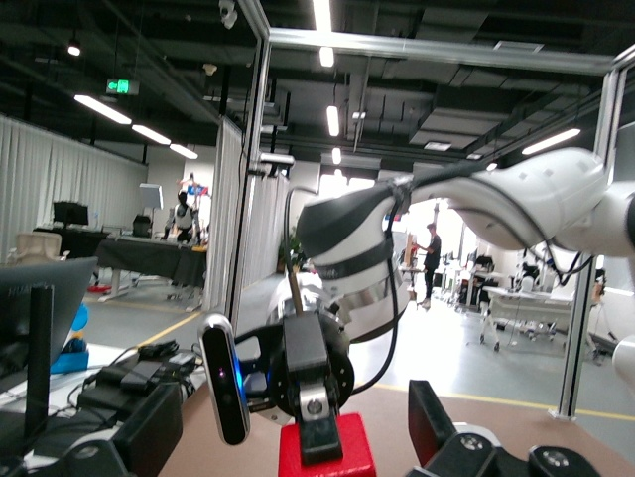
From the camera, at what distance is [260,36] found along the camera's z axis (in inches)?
58.23

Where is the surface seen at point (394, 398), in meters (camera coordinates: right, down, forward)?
(0.253, 0.535, 1.316)

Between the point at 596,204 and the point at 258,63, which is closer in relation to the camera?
the point at 596,204

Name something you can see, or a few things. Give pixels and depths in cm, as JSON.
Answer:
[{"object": "red block", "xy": [357, 449], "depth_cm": 21.5}]

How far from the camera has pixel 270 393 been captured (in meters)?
0.315

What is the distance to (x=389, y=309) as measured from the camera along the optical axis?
1.535 feet

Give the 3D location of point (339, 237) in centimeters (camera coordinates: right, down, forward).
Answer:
(2.2, -0.7, 44.8)

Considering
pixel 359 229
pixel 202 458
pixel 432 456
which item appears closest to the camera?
pixel 432 456

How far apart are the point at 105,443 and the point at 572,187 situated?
0.580 metres

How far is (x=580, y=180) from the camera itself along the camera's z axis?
0.512 m

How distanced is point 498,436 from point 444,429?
4.044 feet

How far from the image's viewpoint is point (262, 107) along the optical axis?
4.307ft

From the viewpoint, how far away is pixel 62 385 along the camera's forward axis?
43.17 inches

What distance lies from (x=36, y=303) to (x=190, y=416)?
47.1 cm

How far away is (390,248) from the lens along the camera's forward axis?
46.4 cm

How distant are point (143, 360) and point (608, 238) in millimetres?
1225

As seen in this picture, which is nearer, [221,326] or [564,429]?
[221,326]

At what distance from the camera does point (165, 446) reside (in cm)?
13.6
